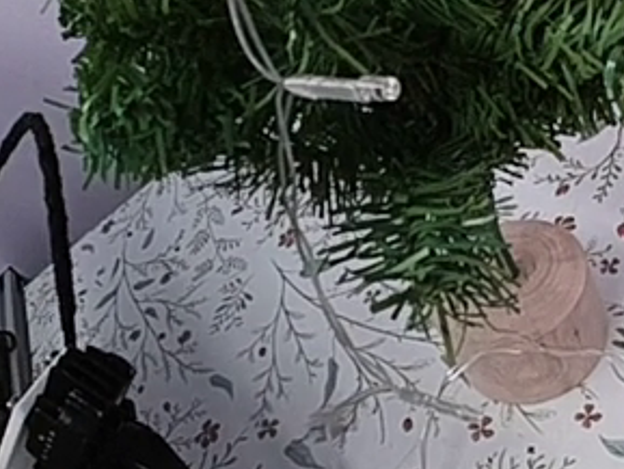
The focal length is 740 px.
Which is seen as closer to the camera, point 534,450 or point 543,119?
point 543,119

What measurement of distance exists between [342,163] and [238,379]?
273 mm

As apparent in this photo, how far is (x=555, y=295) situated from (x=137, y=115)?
0.694 feet

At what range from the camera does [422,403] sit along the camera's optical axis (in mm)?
379

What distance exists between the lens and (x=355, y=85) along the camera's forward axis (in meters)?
0.172

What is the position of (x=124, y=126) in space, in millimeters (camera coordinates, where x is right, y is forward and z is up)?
(-51, 196, 30)

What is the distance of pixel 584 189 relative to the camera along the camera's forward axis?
16.85 inches

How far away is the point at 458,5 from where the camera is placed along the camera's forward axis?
0.654 feet

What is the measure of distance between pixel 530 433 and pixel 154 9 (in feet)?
0.847

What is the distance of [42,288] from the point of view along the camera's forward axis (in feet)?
2.309

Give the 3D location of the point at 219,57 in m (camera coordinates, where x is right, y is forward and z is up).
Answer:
(-0.025, 0.195, 0.048)

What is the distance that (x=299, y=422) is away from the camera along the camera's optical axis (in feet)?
1.352

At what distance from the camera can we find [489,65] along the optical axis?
0.223m

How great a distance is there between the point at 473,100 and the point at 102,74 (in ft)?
0.377

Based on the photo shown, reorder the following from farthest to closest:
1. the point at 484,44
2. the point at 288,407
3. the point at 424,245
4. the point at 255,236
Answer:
the point at 255,236, the point at 288,407, the point at 484,44, the point at 424,245

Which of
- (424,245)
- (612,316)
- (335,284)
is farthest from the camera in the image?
(335,284)

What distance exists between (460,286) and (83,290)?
540 millimetres

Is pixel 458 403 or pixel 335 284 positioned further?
pixel 335 284

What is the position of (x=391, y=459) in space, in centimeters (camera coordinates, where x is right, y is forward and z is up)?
(4.1, 36.3, -11.4)

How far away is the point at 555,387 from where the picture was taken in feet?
1.099

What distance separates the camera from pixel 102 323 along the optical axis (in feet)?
1.961

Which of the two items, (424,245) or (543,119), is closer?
(424,245)

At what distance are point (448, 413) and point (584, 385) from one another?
2.84 inches
